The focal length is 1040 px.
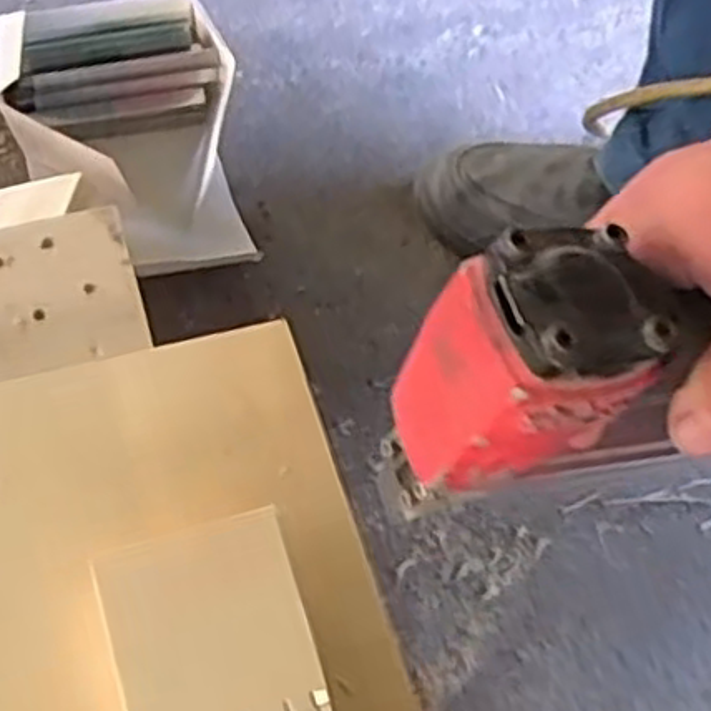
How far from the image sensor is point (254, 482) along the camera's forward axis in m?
0.44

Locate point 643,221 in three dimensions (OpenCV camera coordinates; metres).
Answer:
(0.084, -0.040, 0.317)

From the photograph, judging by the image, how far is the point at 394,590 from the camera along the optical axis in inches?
21.98

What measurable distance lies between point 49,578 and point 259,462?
97mm

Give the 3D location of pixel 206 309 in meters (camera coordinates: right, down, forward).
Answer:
(-0.086, -0.026, 0.588)

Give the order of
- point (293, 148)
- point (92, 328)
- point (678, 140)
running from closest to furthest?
1. point (92, 328)
2. point (678, 140)
3. point (293, 148)

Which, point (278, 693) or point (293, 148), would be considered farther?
point (293, 148)

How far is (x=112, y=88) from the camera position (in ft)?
2.05

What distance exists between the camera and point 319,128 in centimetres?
69.0

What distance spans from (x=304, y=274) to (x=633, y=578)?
9.58 inches

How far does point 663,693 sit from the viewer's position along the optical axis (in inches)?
22.08

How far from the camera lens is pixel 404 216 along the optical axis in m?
0.65

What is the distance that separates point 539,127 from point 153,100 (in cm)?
26.1

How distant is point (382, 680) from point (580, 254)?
0.20 metres

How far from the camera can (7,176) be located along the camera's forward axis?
62.9 cm

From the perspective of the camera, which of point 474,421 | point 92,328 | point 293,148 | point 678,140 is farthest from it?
point 293,148

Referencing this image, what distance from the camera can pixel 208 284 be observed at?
594 millimetres

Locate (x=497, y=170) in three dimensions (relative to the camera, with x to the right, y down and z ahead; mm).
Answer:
(82, -110, 620)

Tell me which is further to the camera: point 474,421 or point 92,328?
point 92,328

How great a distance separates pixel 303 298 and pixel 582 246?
313 mm

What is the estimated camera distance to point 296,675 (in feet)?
1.27

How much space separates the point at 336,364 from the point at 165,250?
12.0 cm

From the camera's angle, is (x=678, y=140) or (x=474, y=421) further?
(x=678, y=140)
